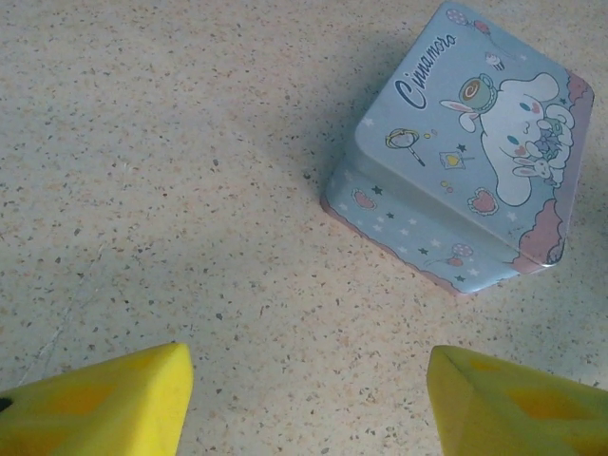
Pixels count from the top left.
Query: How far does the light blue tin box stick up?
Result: ~76 mm
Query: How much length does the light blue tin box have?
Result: ~182 mm
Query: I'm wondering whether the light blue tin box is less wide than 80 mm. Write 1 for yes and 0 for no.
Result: 0
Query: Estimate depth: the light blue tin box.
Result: ~204 mm
